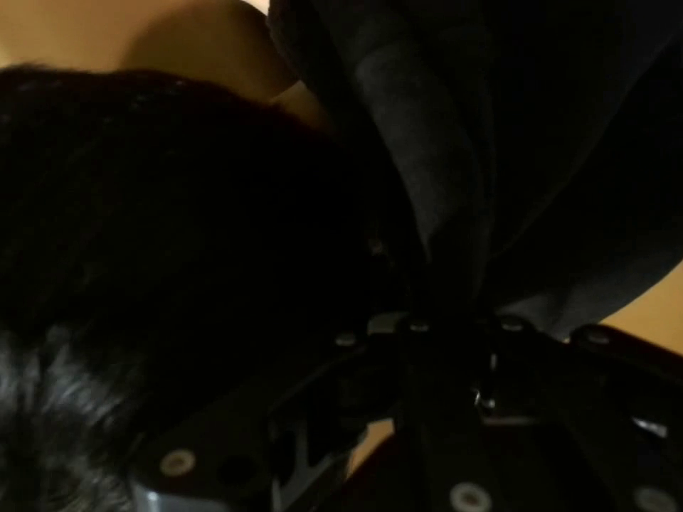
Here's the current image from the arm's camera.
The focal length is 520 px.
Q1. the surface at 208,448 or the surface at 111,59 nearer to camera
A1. the surface at 208,448

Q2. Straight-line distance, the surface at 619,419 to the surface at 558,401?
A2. about 0.4 inches

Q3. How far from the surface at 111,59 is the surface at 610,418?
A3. about 28.6 inches

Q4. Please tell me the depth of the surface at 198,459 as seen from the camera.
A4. about 3.3 inches

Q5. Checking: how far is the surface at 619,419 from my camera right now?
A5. about 3.5 inches

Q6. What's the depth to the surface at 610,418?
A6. about 3.5 inches

